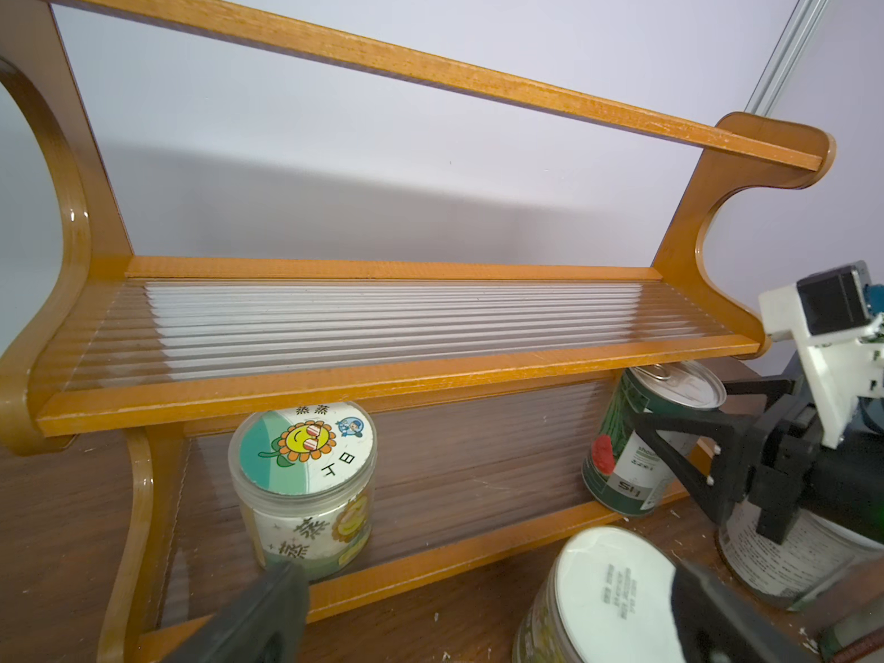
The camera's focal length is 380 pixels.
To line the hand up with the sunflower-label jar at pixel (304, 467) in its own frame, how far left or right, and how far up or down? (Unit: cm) Move 10.3 cm left and 6.5 cm down.
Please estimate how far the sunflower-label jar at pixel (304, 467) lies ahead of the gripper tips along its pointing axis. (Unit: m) That'd be 0.106 m.
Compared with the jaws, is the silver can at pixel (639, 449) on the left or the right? Right.
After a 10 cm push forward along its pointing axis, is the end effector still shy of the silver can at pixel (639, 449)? Yes
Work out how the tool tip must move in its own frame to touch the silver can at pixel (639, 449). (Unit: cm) Move the gripper 12.3 cm right, 10.8 cm down and 17.2 cm forward.
